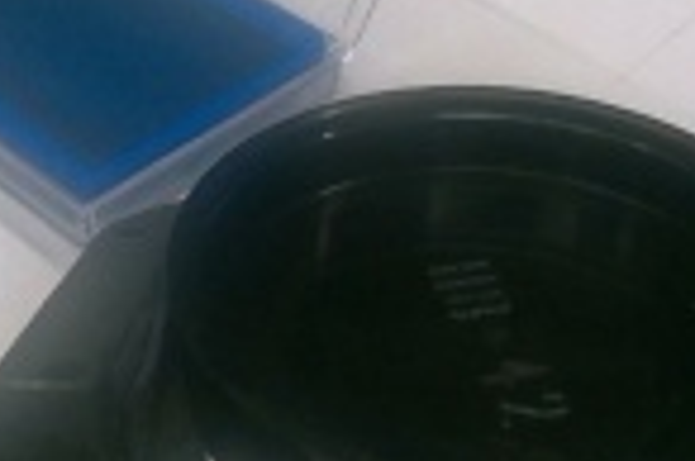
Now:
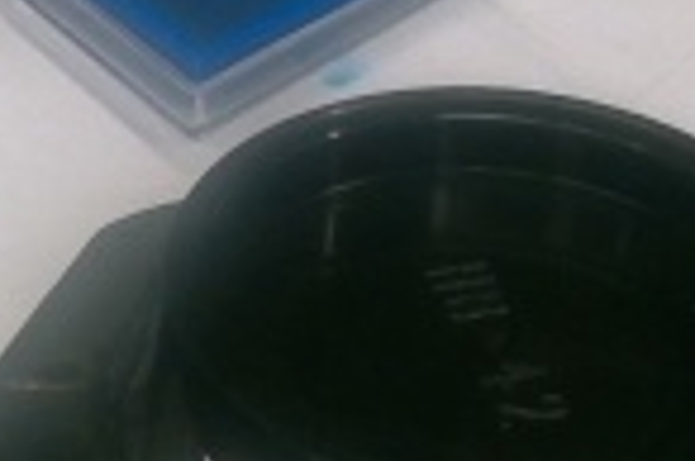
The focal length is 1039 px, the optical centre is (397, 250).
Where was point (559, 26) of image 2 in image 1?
hidden
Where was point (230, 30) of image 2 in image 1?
[115, 153]
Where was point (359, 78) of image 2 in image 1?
hidden
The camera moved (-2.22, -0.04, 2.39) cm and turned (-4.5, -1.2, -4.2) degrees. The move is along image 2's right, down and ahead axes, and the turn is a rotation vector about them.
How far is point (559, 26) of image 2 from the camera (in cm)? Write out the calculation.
Match in image 1: hidden, so can't triangulate
Depth by eye ≈ 24.9 cm
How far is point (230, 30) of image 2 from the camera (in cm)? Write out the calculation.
Match in image 1: (115, 153)
Lens distortion: small
Without the rotation = (115, 153) rotated by (4.5, 1.2, 4.2) degrees = (146, 51)
Shift in x = 146 - 230 = -84 px
Pixels from centre = 146 - 397 = -251 px
Depth = (focal length × move right - pixels from centre × move ahead) / shift = (1039 × (-2.22) - (-251) × 2.39) / (-84) = (-2306.58 - (-599.89)) / (-84) = -1706.69 / (-84) = 20.3 cm
